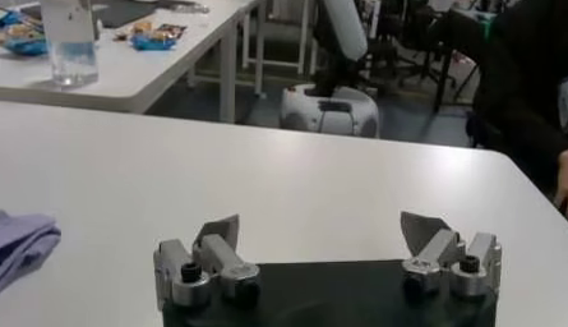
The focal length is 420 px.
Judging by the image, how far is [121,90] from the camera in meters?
0.73

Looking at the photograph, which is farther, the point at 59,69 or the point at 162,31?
the point at 162,31

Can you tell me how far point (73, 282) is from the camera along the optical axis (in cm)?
34.2

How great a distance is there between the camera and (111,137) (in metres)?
0.57

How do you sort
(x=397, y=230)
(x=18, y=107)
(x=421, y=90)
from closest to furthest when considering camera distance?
(x=397, y=230) < (x=18, y=107) < (x=421, y=90)

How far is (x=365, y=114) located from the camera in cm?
230.7

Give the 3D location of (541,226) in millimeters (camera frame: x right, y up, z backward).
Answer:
(285, -70, -437)

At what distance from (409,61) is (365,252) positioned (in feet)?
12.74

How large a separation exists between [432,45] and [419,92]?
42.3 cm

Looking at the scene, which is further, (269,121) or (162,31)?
(269,121)

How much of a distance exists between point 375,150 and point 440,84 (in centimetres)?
275.4

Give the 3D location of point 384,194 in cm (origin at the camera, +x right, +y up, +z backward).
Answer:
(11.8, -3.6, -48.3)

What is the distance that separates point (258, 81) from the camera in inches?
127.81

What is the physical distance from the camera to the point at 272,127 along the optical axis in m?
2.69

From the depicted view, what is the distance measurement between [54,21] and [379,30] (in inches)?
136.12

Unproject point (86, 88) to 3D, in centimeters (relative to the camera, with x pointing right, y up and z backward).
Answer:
(-31.8, 12.1, -72.3)

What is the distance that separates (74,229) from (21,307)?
0.09m

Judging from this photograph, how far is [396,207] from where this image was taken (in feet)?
1.50

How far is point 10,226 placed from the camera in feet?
1.29

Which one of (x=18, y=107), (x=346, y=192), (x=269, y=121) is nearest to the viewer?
(x=346, y=192)

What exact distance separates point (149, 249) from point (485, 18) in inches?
104.13

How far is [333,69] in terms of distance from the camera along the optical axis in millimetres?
2391

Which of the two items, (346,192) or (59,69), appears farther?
(59,69)
